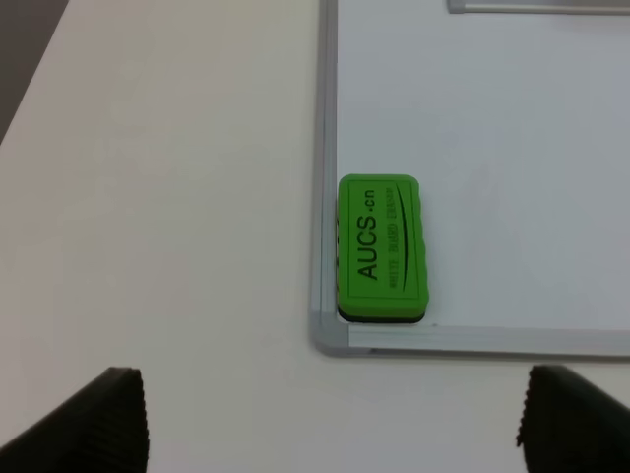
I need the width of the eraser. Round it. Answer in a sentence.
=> I'd say 6 centimetres.
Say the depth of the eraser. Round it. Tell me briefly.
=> 40 centimetres from the camera.
